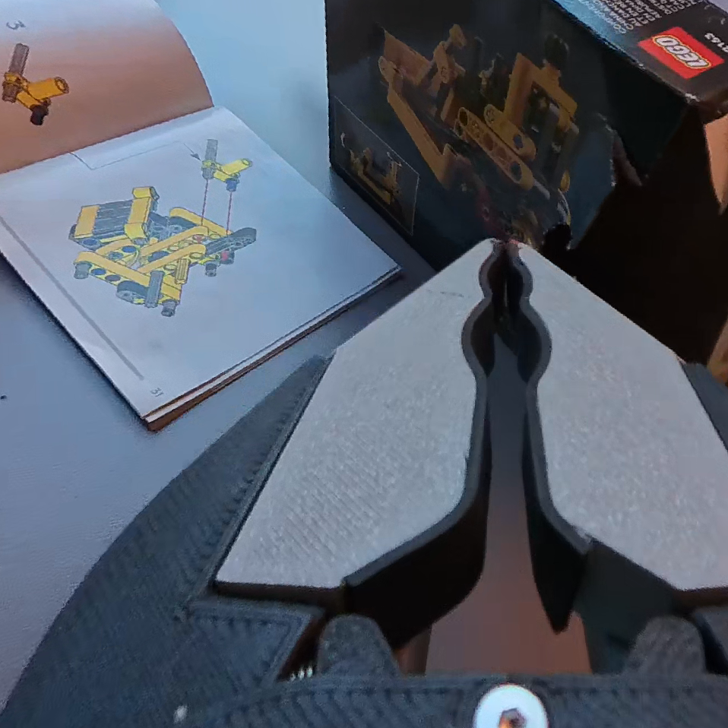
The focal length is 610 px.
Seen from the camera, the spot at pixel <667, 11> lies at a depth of 12.6 centimetres.
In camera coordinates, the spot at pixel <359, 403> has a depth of 9.1 centimetres.
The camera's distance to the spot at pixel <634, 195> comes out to 13.4 centimetres.
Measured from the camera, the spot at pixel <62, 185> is 24.6 centimetres away.
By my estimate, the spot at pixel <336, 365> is 9.8 centimetres from the camera.
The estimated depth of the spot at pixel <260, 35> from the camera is 32.2 centimetres.
